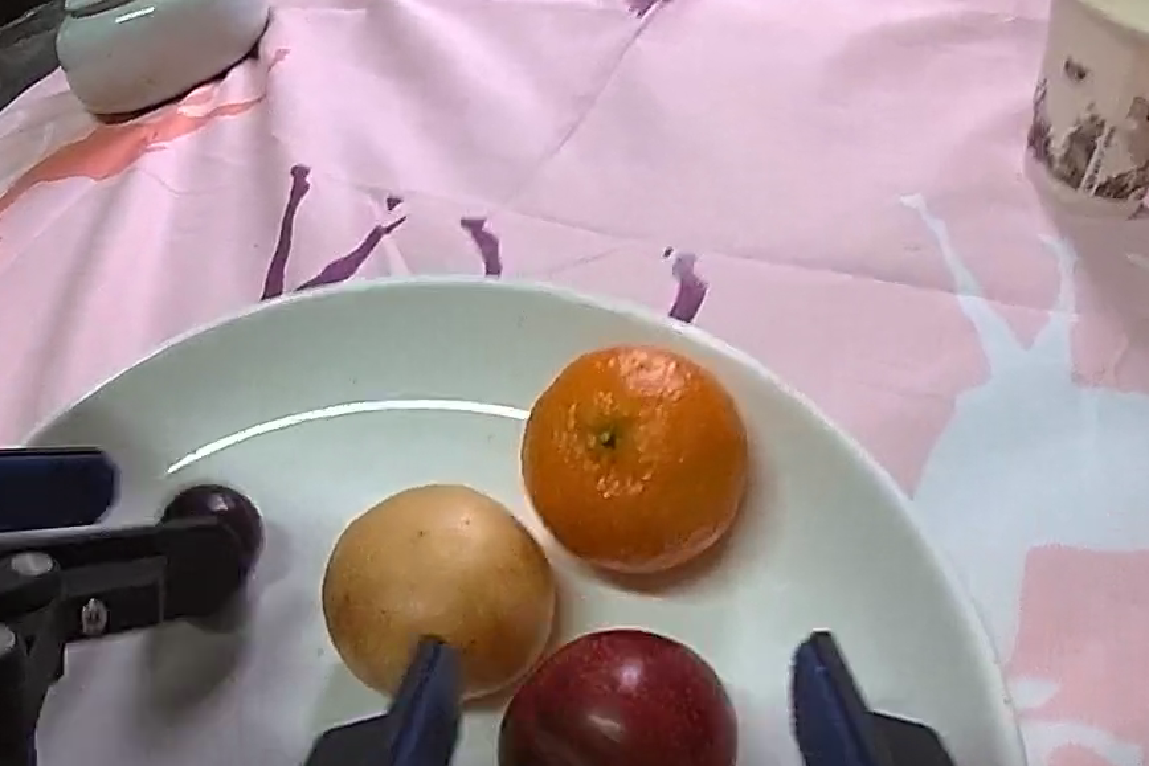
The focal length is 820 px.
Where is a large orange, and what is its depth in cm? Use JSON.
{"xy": [637, 459], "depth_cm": 15.2}
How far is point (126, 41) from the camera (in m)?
0.353
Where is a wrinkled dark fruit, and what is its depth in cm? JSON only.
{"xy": [622, 733], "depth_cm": 11.0}
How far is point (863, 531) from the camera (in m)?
0.155
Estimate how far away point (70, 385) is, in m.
0.232
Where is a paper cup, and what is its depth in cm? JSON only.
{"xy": [1137, 53], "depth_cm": 20.5}
